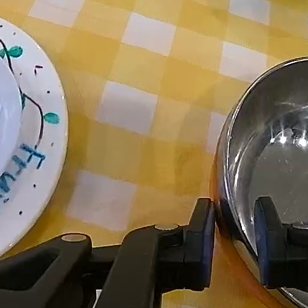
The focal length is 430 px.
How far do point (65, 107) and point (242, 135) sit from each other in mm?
85

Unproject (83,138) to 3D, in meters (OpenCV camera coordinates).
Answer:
(-0.037, -0.008, 0.219)

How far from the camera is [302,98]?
7.18 inches

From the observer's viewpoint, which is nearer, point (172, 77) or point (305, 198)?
point (305, 198)

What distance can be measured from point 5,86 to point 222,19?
0.500 ft

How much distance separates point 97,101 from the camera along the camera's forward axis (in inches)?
9.04

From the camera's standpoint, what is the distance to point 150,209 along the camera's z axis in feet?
0.690

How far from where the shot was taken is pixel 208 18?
0.270m

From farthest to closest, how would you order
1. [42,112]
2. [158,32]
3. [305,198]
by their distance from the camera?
[158,32] → [42,112] → [305,198]

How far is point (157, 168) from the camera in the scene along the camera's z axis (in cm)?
22.0

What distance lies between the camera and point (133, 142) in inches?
8.81

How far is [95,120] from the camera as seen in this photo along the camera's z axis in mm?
225

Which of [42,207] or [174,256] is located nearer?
[174,256]

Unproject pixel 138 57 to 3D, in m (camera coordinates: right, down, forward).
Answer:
(-0.010, -0.056, 0.246)

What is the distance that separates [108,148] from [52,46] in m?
0.071

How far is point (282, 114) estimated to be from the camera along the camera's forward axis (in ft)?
0.599

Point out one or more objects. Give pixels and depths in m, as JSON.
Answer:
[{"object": "large white plate", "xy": [41, 177], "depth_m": 0.186}]

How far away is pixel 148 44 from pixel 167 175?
0.274 feet
